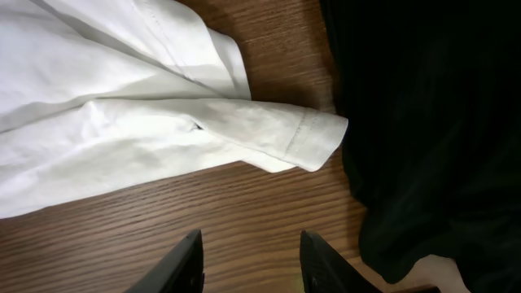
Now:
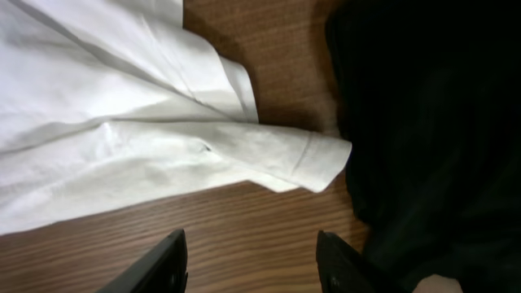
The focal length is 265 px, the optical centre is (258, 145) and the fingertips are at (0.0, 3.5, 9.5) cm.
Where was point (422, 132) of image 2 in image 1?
[421, 105]
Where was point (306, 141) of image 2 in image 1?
[301, 117]
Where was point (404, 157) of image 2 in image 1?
[402, 132]
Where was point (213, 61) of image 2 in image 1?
[201, 32]
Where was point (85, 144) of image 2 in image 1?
[70, 125]
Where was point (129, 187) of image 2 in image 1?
[118, 170]
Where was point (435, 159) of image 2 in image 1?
[434, 135]
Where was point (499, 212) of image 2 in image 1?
[498, 190]
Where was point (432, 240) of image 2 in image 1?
[430, 219]
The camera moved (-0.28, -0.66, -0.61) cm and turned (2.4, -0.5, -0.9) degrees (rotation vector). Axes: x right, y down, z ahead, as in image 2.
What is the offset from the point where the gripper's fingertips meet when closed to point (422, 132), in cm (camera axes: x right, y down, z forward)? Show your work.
Match in image 1: (421, 105)
Lens distortion: small
With the camera's turn undone = (421, 105) rotated by (-2.4, 0.5, 0.9) degrees = (424, 119)
Shift in y = 119 - 132 = -13 px
Pixels from centre = 119 - 145 = -26 px
Depth = (focal length · move down - pixels from centre · move ahead) / shift = (265 · (-0.66) - (-26) · (-0.61)) / (-13) = (-174.9 - 15.86) / (-13) = -190.76 / (-13) = 14.7 cm
Right of the camera = (x - centre x) · depth / focal length = (422 - 258) · 14.7 / 265 = 9.1 cm
Down from the camera = (y - centre y) · depth / focal length = (132 - 145) · 14.7 / 265 = -0.7 cm
From the fingertips = (right, down, depth) - fingertips = (9.1, -0.7, 14.7) - (0.0, 3.5, 9.5) = (9.1, -4.2, 5.2) cm
Between the fingers? no
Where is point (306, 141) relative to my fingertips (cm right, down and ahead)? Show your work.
Match in image 1: (301, 117)
Lens distortion: small
With the camera's turn undone = (301, 117) rotated by (-2.4, 0.5, 0.9) degrees = (304, 129)
Shift in y = 129 - 141 = -12 px
Pixels from centre = 129 - 145 = -16 px
Depth = (focal length · move down - pixels from centre · move ahead) / shift = (265 · (-0.66) - (-16) · (-0.61)) / (-12) = (-174.9 - 9.76) / (-12) = -184.66 / (-12) = 15.4 cm
Right of the camera = (x - centre x) · depth / focal length = (306 - 258) · 15.4 / 265 = 2.8 cm
Down from the camera = (y - centre y) · depth / focal length = (141 - 145) · 15.4 / 265 = -0.2 cm
From the fingertips = (right, down, depth) - fingertips = (2.8, -0.2, 15.4) - (0.0, 3.5, 9.5) = (2.8, -3.7, 5.9) cm
Between the fingers? no
